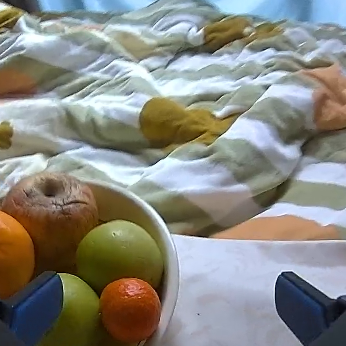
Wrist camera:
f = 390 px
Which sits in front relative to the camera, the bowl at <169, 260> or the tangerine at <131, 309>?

tangerine

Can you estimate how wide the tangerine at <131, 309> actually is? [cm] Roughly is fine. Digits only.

3

